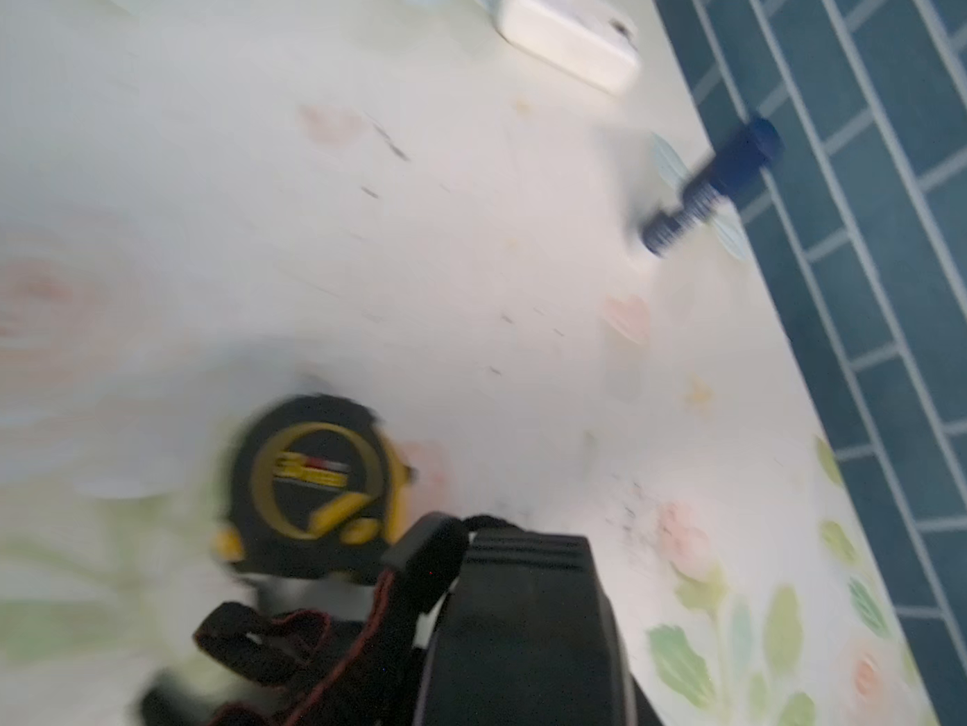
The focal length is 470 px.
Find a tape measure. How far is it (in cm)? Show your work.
Pixel: (318, 490)
Edges: (228, 475), (398, 500)
Size in pixels = sqrt((398 - 228)**2 + (500 - 475)**2) = 172 px
Physical size ~ 5.7 cm
Distance from the camera = focal length * physical size / size in pixels = 470 * 5.7 / 172 = 15.6 cm
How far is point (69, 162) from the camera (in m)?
0.188
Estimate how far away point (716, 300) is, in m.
0.347
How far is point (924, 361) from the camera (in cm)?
34.7
